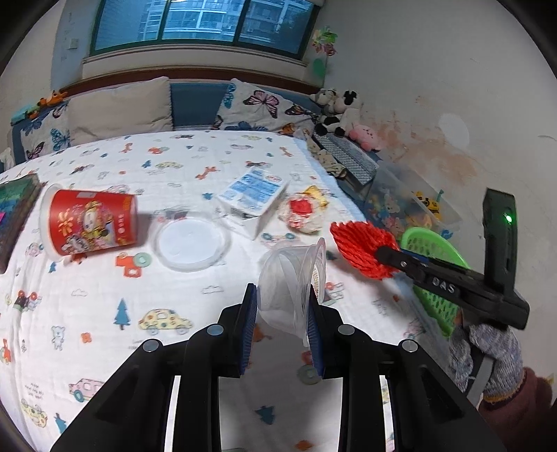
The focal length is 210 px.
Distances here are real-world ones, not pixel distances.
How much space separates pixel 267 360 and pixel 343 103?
1.412 metres

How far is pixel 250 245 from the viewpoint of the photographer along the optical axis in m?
0.261

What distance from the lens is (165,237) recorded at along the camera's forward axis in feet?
0.767

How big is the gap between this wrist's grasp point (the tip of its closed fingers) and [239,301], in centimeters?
9.0

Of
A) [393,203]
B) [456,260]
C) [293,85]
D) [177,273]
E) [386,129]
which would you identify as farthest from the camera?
[293,85]

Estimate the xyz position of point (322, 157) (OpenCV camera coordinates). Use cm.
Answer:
(24.4, -43.0, 109.5)

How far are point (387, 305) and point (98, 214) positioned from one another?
0.356 metres

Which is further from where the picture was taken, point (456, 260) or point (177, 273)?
point (456, 260)

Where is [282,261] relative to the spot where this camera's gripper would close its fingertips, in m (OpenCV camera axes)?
(0.003, -0.021, -0.011)

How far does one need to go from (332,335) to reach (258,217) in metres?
0.181

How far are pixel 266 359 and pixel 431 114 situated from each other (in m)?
1.252

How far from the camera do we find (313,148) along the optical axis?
1.151 m

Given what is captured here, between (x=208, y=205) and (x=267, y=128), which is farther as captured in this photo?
(x=267, y=128)

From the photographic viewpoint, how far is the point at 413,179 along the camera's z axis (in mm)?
955

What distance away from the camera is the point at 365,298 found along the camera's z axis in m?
0.246

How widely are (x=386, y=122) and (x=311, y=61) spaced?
1.007 meters

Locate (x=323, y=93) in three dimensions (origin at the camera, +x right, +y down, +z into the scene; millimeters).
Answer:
(308, -972, 1192)

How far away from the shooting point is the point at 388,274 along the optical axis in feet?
0.717

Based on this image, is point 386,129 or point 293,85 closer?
point 386,129

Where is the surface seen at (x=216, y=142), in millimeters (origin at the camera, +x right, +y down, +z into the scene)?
(-140, -216, 446)

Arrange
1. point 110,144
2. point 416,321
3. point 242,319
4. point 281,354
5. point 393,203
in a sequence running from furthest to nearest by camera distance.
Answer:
point 393,203 → point 110,144 → point 416,321 → point 281,354 → point 242,319

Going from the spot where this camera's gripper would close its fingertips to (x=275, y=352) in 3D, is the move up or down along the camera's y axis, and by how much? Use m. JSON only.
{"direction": "down", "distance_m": 0.072}

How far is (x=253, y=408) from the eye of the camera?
13.6cm

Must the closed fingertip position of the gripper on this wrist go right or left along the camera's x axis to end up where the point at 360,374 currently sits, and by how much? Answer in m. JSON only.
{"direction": "right", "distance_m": 0.026}

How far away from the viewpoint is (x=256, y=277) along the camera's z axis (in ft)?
0.759

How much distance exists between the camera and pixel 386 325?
22.4 centimetres

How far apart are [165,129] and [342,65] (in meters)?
1.344
